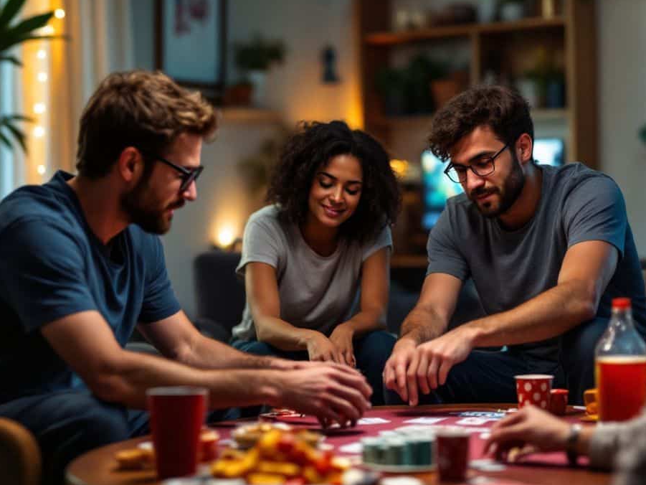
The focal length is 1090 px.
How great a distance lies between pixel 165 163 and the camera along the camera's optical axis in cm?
211

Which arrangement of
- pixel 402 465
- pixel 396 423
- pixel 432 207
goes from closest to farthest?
pixel 402 465
pixel 396 423
pixel 432 207

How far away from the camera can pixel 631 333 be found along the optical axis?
6.10 ft

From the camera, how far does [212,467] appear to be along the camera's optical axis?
4.99 ft

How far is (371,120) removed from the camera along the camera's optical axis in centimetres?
759

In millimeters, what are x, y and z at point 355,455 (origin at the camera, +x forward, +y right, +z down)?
(1715, 52, 334)

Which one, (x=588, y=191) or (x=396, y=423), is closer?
(x=396, y=423)

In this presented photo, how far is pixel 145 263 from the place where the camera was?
2.37 meters

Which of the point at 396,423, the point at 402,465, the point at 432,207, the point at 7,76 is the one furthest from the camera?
the point at 432,207

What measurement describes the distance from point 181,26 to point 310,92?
1.21m

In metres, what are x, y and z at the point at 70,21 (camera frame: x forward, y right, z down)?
(5.61, -1.29, -1.13)

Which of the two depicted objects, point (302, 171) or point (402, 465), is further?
point (302, 171)

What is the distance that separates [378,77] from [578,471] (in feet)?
20.1

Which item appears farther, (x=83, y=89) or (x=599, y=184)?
(x=83, y=89)

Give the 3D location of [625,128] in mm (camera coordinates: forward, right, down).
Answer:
(6895, 1917, -720)

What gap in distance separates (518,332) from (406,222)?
16.2ft

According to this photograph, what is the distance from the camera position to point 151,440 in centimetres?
172

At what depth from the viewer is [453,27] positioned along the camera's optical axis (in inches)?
282

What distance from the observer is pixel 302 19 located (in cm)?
783

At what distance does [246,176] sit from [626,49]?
2595 mm

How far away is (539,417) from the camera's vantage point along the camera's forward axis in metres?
1.61

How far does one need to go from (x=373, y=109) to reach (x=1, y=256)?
5810mm

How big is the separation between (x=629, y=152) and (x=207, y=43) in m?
2.80
